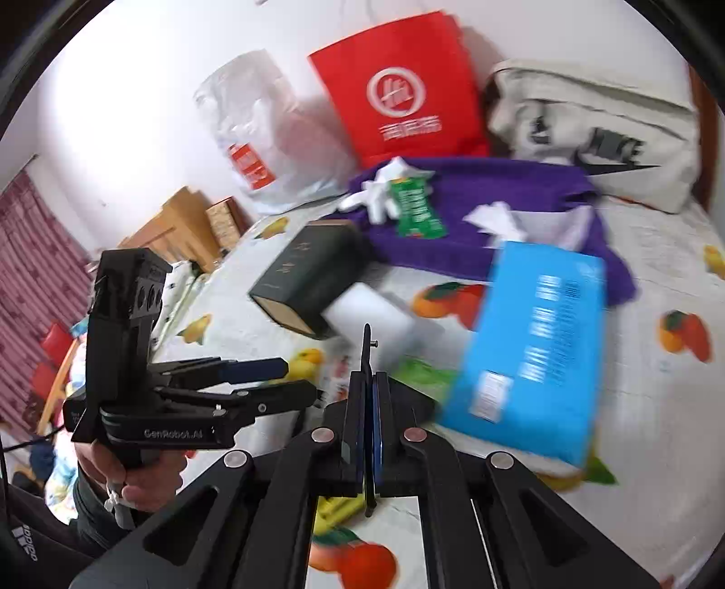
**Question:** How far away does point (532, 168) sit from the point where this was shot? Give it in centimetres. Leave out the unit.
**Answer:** 30.4

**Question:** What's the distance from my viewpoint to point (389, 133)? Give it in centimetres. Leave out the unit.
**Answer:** 39.5

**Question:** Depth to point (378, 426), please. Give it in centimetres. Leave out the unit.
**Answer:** 8.1

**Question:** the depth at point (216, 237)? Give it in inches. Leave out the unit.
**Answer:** 36.1

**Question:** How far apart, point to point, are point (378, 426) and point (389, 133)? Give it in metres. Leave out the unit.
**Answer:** 0.452

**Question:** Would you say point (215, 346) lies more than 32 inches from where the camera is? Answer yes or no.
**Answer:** No

